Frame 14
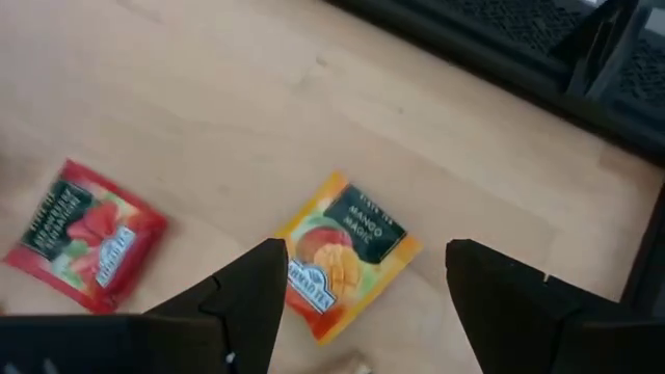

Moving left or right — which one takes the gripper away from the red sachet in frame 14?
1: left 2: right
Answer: 2: right
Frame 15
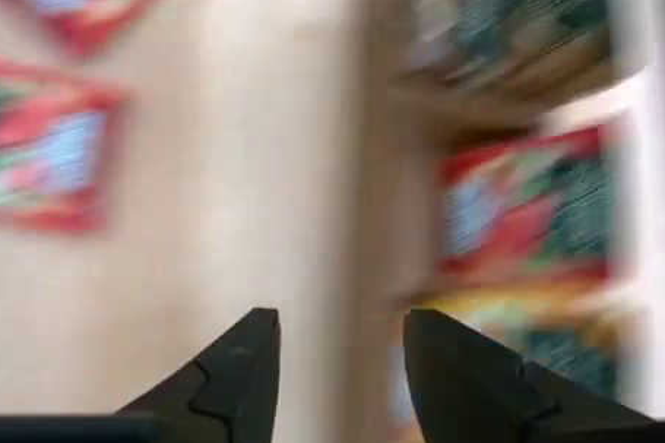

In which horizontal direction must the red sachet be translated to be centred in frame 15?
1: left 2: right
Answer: 2: right
